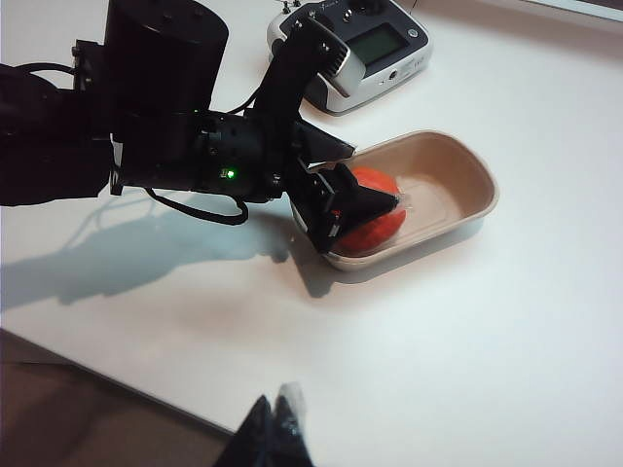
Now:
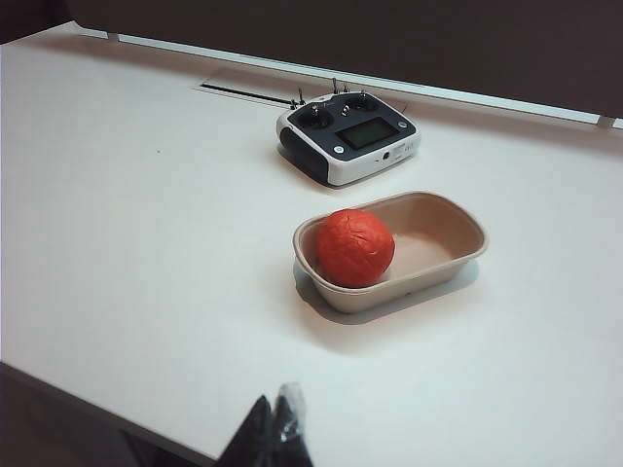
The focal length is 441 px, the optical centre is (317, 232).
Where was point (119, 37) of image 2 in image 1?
out of view
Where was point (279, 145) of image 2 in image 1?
[271, 56]
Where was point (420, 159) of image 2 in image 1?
[429, 73]
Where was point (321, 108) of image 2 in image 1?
[319, 13]
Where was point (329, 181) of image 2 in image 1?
[328, 107]
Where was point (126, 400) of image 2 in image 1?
[131, 369]
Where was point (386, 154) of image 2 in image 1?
[394, 73]
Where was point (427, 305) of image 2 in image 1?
[429, 260]
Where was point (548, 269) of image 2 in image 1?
[556, 217]
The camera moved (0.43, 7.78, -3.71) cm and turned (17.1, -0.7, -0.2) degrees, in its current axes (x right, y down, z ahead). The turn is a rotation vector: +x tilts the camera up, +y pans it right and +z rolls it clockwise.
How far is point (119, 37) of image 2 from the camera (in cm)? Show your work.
In image 1: out of view, so can't triangulate
Depth: about 98.7 cm
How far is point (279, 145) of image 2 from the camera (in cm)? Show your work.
In image 1: (271, 56)
Lens distortion: small
Without the rotation = (271, 56) rotated by (-17.1, 0.7, 0.2) degrees = (280, 196)
Shift in y = 196 - 145 = 51 px
Pixels from centre = 196 - 232 = -36 px
Depth = (focal length * move down - pixels from centre * move ahead) / shift = (441 * 7.78 - (-36) * (-3.71)) / 51 = (3430.98 - 133.56) / 51 = 3297.42 / 51 = 64.7 cm
